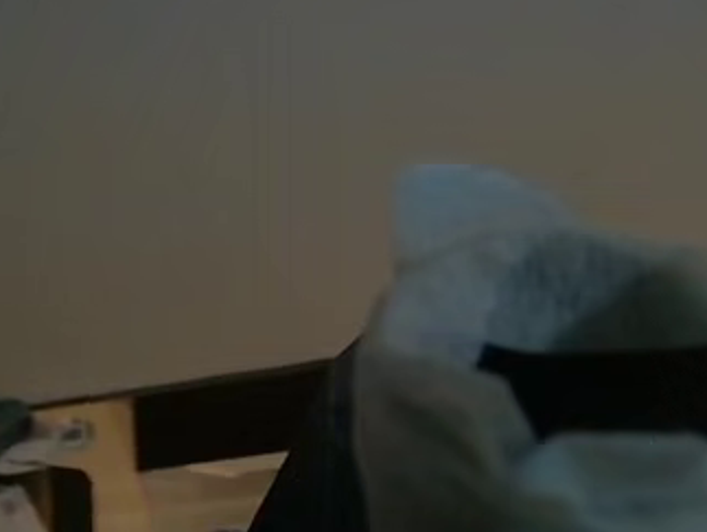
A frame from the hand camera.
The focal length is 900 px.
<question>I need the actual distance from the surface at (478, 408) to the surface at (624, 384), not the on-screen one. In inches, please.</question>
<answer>About 0.5 in.</answer>
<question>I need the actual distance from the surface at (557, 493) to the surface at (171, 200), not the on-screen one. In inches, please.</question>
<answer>About 15.2 in.</answer>
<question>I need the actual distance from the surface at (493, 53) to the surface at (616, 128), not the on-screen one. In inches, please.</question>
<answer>About 4.1 in.</answer>
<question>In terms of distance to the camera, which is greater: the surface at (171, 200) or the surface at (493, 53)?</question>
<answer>The surface at (171, 200) is farther.</answer>
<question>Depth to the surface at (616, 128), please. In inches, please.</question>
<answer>16.0 in, roughly.</answer>
